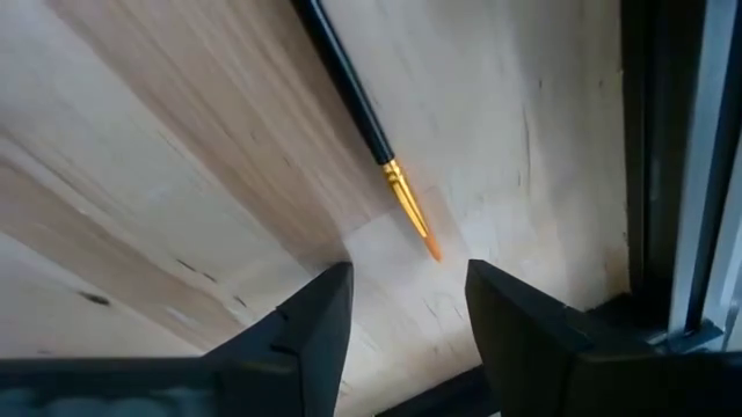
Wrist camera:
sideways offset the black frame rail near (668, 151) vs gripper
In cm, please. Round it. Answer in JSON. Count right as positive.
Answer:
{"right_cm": 6}
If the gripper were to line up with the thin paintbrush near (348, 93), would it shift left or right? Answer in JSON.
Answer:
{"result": "left"}
